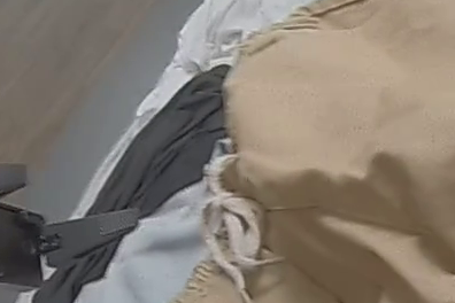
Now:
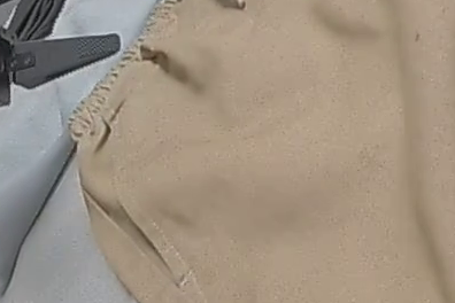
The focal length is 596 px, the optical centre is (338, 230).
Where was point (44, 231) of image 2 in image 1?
out of view
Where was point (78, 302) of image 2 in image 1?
out of view
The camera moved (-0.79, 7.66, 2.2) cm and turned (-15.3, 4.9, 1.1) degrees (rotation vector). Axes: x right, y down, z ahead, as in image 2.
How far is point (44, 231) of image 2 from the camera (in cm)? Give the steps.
In image 1: out of view, so can't triangulate
Estimated depth ~ 35.6 cm
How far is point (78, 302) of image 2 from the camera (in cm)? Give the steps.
In image 1: out of view, so can't triangulate
Estimated depth ~ 28.0 cm
